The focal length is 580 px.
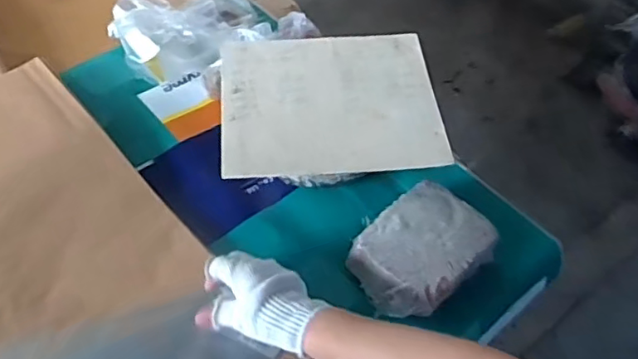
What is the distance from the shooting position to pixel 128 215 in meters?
0.71

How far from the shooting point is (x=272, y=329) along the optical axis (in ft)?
1.89

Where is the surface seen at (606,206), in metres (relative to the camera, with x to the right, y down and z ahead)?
(0.819, 0.075, 1.644)

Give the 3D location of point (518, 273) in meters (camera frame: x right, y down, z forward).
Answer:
(0.252, 0.119, 0.733)

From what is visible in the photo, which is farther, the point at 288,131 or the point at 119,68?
the point at 119,68

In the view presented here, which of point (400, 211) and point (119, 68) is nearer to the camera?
point (400, 211)

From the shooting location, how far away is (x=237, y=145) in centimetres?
71.1

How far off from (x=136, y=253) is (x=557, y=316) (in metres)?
1.04

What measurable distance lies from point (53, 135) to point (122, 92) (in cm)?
13.5

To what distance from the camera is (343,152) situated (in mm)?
720

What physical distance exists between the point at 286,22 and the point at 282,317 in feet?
1.67

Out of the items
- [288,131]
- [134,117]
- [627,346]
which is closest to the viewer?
[288,131]

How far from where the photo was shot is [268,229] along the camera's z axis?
73.1 centimetres

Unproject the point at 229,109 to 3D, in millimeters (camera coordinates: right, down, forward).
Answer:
(-115, -91, 748)

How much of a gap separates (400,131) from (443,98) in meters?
1.23

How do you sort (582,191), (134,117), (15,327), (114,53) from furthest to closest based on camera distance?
(582,191), (114,53), (134,117), (15,327)

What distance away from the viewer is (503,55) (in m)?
2.10

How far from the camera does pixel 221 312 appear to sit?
61.2cm

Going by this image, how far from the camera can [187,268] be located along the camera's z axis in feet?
2.22

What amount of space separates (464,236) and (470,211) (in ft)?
0.16

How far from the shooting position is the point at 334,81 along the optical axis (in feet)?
2.58

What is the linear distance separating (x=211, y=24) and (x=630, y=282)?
1.37 m

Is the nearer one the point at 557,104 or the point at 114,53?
the point at 114,53
